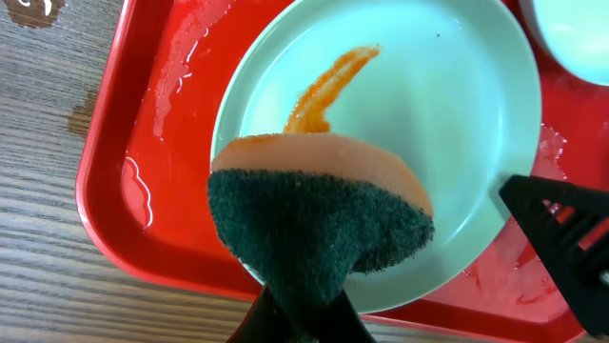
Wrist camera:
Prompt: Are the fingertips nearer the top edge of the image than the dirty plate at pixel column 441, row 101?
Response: no

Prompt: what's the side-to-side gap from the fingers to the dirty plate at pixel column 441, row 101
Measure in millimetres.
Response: right by 77 mm

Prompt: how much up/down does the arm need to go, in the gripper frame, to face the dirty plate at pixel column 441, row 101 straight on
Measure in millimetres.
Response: up by 32 mm

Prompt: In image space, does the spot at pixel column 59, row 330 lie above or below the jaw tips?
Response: below

